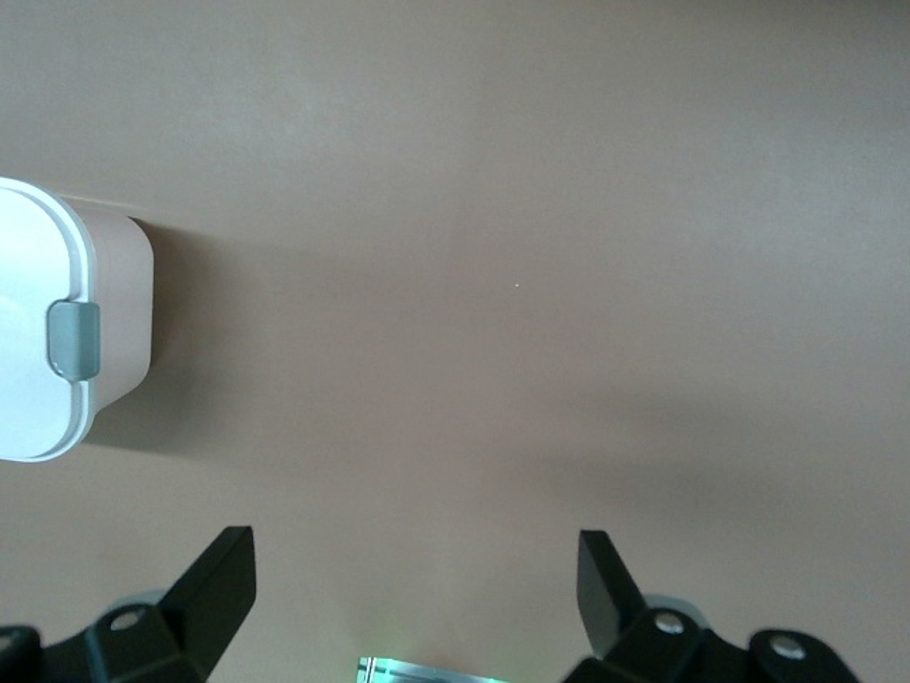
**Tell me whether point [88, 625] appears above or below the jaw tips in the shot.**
below

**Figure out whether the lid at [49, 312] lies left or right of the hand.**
left

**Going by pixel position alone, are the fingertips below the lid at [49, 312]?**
yes

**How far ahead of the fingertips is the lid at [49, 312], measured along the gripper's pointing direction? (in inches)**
10.4in

